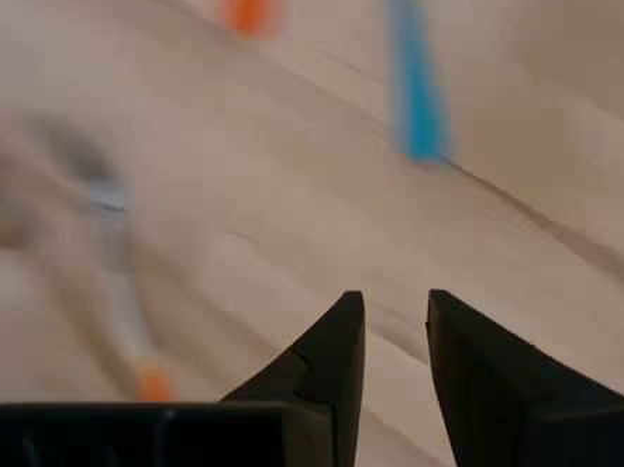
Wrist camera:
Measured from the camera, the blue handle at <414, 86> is 19 centimeters away.
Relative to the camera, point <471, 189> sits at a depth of 19 centimeters.
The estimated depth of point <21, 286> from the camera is 32 centimeters.
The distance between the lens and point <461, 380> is 8 centimeters.
